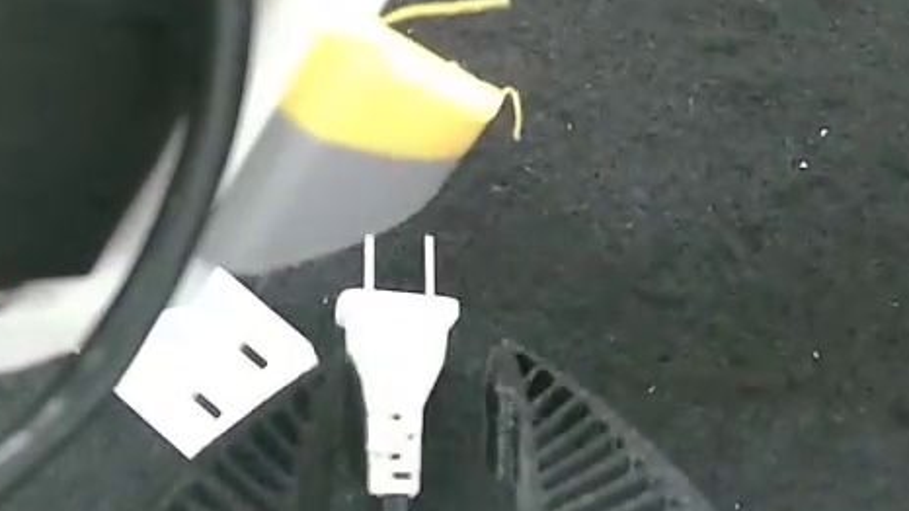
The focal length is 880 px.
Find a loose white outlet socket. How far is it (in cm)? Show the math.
Location: (215, 385)
Opposite edges: (152, 426), (270, 309)
Apparent size = √((270 − 152)² + (426 − 309)²) = 166 px
Physical size ≈ 3.2 cm
Depth = focal length × physical size / apparent size = 880 × 3.2 / 166 = 17.0 cm
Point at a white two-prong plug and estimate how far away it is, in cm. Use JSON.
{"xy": [395, 365], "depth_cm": 12.7}
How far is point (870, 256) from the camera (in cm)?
19.9
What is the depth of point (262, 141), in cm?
8.2
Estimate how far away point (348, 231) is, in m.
0.099
